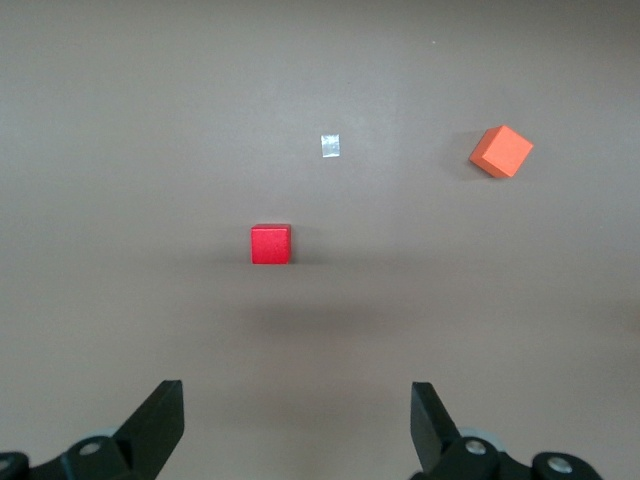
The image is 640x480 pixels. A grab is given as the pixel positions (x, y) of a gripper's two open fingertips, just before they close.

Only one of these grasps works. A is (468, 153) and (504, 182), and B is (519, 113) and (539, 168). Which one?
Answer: A

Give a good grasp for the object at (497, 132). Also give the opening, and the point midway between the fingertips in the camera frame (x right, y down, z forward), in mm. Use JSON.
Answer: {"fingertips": [[487, 125], [503, 181]], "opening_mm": 79, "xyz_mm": [235, -124, 526]}

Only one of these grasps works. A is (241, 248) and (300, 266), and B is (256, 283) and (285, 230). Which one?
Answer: A

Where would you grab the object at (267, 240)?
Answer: [[247, 242], [297, 242]]

